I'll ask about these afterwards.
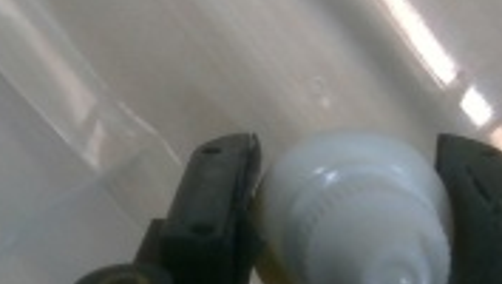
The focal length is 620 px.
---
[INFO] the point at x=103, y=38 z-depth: 19cm
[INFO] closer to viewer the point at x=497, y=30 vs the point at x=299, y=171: The point at x=299, y=171
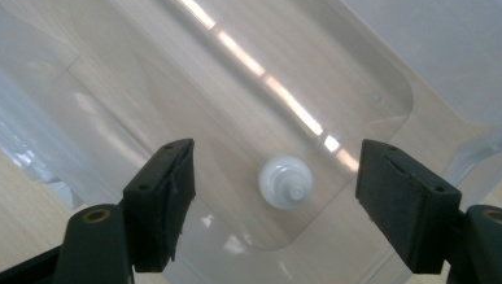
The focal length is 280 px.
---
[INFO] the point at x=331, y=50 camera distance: 21cm
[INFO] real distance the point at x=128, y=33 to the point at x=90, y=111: 7cm
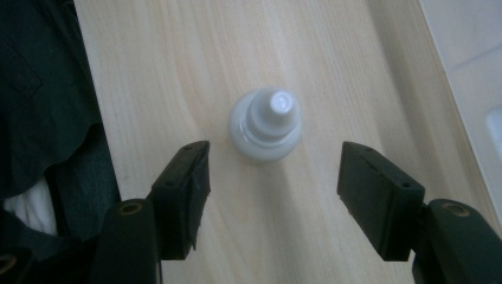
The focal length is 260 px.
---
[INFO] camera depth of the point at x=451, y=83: 16cm
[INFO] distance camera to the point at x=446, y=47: 17cm
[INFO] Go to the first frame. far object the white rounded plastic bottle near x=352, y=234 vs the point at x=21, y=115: The point at x=21, y=115
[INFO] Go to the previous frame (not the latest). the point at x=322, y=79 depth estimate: 21cm
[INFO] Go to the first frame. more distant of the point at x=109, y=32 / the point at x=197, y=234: The point at x=109, y=32
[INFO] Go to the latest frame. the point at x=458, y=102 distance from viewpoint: 16cm
